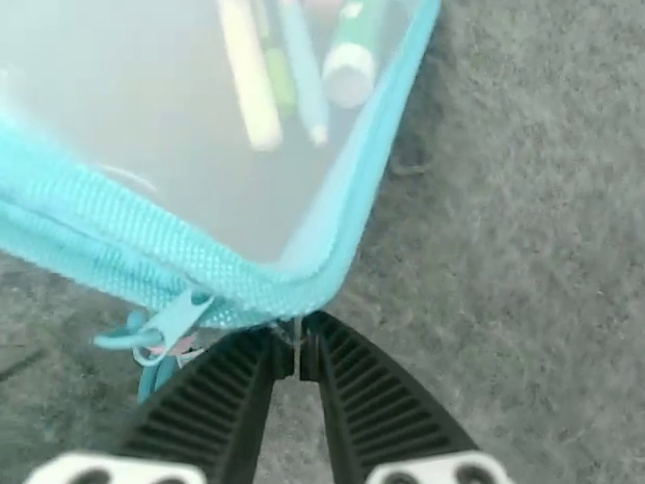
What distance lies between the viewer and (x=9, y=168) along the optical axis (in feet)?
0.293

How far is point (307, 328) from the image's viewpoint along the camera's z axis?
11.9cm

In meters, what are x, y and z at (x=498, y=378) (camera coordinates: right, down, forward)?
(0.087, 0.068, 0.231)

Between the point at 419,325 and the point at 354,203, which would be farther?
the point at 419,325

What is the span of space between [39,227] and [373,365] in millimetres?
78

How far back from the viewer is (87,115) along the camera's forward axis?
0.212 metres

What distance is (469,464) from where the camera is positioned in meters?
0.076

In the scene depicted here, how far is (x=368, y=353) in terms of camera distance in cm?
10.9

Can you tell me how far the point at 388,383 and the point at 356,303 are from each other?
5.07 inches

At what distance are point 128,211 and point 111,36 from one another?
156mm

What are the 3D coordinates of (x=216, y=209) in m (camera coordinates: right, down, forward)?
(-0.047, -0.015, 0.209)

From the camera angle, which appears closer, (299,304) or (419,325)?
(299,304)

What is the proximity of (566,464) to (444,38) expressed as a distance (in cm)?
22.4

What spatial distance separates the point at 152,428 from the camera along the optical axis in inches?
3.25

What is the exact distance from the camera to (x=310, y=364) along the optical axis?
117mm

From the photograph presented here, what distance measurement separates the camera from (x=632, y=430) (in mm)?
235

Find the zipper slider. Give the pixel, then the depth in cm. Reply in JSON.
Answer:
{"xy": [173, 319], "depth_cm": 10.2}
